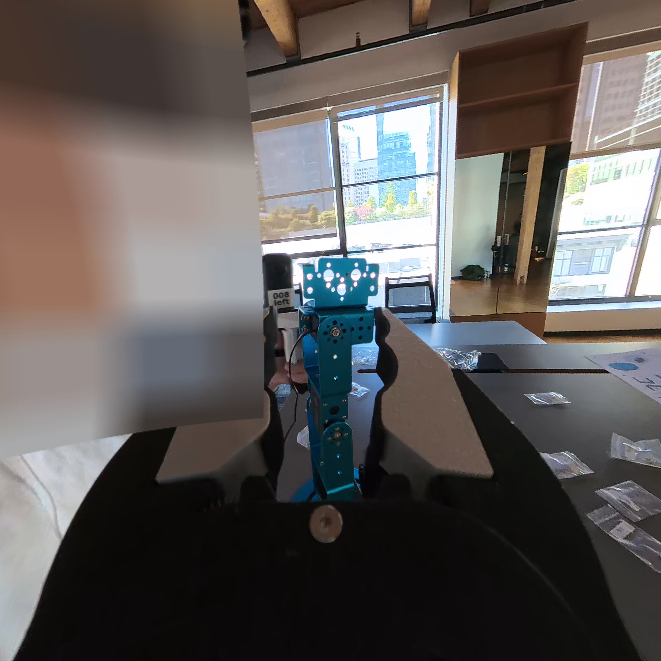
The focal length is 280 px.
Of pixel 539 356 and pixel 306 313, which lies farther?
pixel 539 356

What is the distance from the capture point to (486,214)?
107.37 inches

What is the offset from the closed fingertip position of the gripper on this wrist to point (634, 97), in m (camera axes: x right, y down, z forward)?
(2.891, -2.203, 2.481)

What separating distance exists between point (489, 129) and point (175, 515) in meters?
3.682

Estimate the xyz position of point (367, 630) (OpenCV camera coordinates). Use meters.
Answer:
(0.005, 0.042, 0.039)

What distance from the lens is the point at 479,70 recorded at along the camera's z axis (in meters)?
2.596

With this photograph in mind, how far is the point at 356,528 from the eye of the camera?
50mm

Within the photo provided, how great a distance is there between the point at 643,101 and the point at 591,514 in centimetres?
426.0

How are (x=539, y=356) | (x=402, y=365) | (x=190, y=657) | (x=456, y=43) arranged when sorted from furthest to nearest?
(x=456, y=43)
(x=539, y=356)
(x=402, y=365)
(x=190, y=657)

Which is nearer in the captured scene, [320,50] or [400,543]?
[400,543]

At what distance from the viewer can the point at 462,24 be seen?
2.111 metres

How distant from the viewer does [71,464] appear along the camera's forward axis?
0.282 meters

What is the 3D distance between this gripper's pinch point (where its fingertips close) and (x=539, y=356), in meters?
0.789

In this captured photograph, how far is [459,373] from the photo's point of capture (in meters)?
0.090

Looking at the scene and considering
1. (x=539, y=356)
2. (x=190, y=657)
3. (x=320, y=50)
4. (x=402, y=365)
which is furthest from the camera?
(x=320, y=50)

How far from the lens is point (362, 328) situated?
20.4cm

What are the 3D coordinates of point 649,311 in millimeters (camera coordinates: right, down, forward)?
(3507, -206, 3049)

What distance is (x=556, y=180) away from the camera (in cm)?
251.4

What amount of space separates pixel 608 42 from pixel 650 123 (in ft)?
2.944

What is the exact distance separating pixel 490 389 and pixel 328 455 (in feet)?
1.689

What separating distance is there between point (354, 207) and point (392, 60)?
1.382 meters

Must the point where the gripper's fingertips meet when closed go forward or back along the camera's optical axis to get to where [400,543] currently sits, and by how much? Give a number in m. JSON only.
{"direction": "back", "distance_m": 0.106}

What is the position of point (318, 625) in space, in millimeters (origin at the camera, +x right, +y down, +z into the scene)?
(-2, 42, 39)

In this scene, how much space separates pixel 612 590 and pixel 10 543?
0.538m

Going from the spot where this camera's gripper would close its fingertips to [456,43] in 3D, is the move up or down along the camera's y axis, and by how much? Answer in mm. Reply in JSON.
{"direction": "up", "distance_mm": 2642}

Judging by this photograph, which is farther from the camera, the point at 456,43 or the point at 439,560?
the point at 456,43

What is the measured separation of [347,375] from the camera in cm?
20.9
